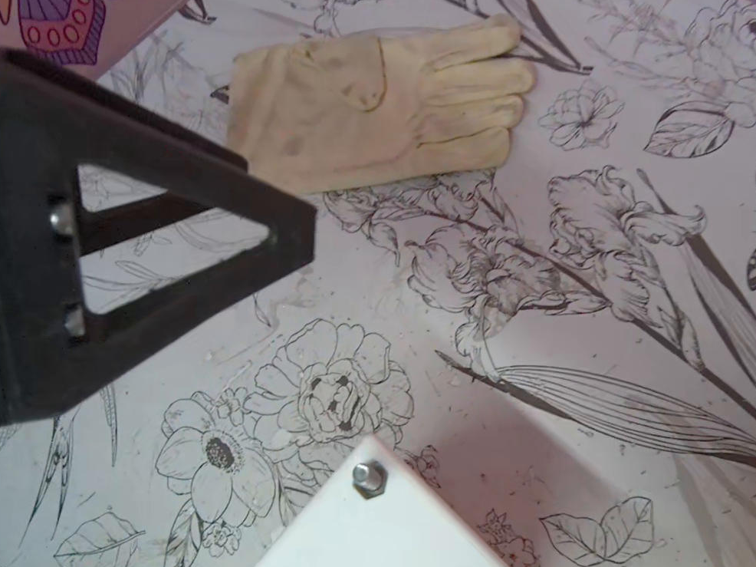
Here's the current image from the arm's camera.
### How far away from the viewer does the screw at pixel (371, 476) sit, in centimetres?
It's about 21.8 centimetres away.

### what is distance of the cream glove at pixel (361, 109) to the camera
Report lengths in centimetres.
Roughly 41.2 centimetres.

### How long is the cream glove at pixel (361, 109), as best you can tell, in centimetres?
It measures roughly 24.0 centimetres.

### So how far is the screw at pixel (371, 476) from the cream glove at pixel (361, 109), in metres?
approx 0.297 metres

